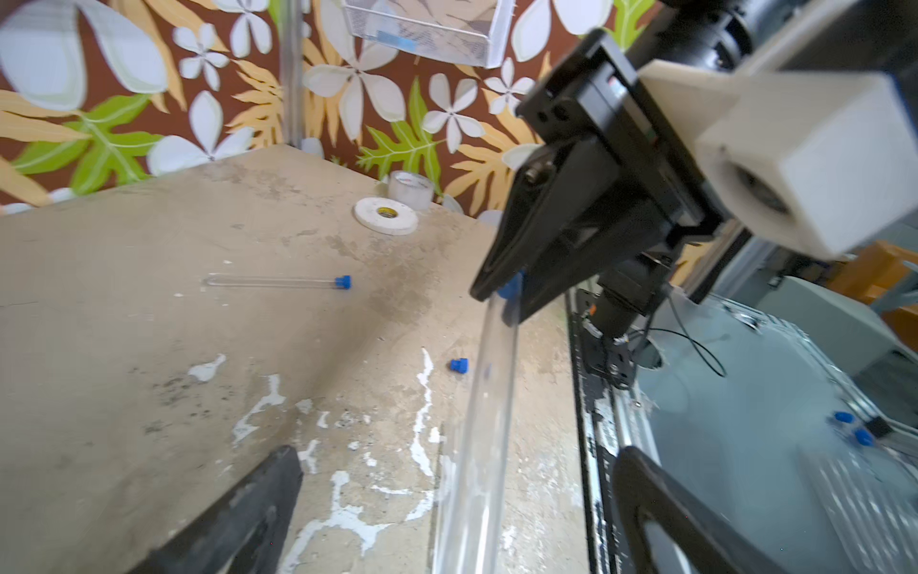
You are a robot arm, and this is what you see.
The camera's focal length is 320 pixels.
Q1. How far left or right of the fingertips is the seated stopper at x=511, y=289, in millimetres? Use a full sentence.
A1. The off-center distance of the seated stopper at x=511, y=289 from the gripper centerline is 26 mm to the right.

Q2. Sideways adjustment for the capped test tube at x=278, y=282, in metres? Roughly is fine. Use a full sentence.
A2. The arm's lateral step to align the jaws with the capped test tube at x=278, y=282 is 0.23 m to the left.

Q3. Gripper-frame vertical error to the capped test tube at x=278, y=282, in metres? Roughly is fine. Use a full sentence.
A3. The gripper's vertical error to the capped test tube at x=278, y=282, expressed in its own frame, is 0.10 m down.

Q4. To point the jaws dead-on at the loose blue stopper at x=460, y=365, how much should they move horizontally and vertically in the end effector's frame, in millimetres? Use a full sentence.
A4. The sideways and vertical offset from the gripper's axis to the loose blue stopper at x=460, y=365 is 4 mm to the right and 167 mm down.

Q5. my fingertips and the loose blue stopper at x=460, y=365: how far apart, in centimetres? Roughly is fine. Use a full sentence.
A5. Right now, the loose blue stopper at x=460, y=365 is 29 cm from the gripper tips.

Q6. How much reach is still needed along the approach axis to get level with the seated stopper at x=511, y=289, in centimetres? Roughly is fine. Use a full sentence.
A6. In the pointing direction, the distance still to close between the jaws and the seated stopper at x=511, y=289 is 8 cm.

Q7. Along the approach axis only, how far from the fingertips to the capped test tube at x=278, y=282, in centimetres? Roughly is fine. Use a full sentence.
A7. Measured along the approach axis, the fingertips are short of the capped test tube at x=278, y=282 by 31 cm.

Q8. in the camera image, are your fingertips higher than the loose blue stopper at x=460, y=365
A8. No.

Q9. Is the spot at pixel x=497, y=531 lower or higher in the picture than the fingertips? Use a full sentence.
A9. The spot at pixel x=497, y=531 is lower in the picture.

